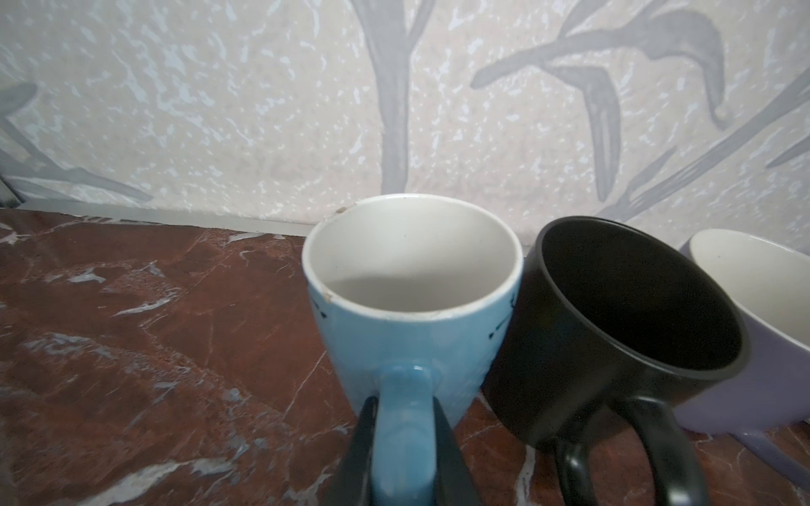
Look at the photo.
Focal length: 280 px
Which sideways direction is away from the black mug at (611, 341) for the gripper, left or right?
Left.
Left or right: which way does the black mug at (611, 341) travel to reach the plain light-blue cup at (403, 322) in this shot?
Left.
